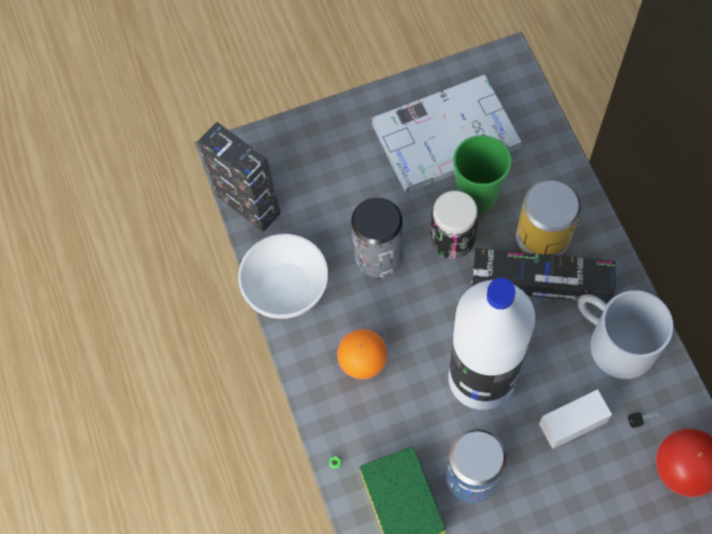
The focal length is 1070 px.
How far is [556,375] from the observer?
1.40 meters

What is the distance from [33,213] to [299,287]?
43.15 inches

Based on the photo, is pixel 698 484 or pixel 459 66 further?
pixel 459 66

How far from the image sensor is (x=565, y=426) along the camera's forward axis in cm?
133.2

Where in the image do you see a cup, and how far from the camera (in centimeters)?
[481,168], 148.3 centimeters

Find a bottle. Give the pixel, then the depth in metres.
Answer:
(490, 342), 1.162 metres

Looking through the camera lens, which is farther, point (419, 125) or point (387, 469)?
point (419, 125)

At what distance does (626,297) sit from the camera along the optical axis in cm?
135.1

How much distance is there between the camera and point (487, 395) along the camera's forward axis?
4.346 feet

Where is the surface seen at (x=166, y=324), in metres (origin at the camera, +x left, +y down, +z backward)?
(0.392, 0.120, -2.237)

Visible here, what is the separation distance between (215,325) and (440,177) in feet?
2.84

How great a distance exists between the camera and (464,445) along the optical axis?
124.6 cm

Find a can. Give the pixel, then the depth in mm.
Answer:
(377, 236), 1353 mm

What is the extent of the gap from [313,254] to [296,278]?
4.0cm

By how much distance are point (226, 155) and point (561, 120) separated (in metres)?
0.50

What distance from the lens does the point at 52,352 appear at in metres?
2.23

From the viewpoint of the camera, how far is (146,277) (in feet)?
7.48

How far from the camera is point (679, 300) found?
76.92 inches

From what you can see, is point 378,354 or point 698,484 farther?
point 378,354

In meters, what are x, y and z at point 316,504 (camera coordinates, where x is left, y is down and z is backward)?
(0.077, 0.461, -2.081)
